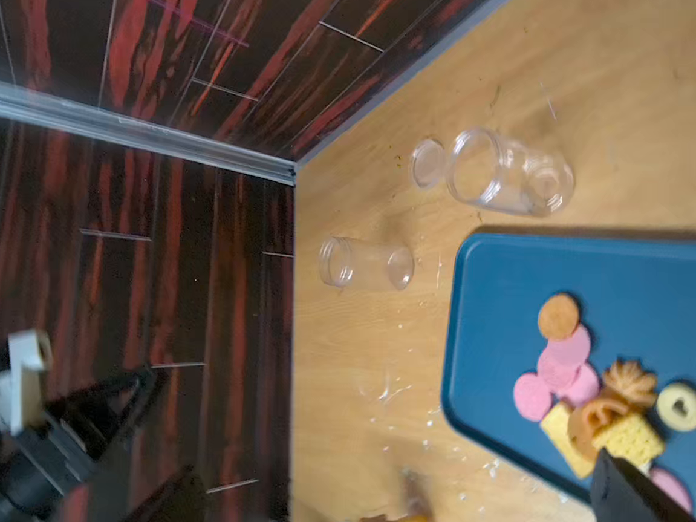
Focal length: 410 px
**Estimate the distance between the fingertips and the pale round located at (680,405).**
31.4 centimetres

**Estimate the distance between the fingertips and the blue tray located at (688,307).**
31.9 centimetres

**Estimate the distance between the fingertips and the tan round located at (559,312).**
33.8 centimetres

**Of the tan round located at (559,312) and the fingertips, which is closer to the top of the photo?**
the tan round located at (559,312)

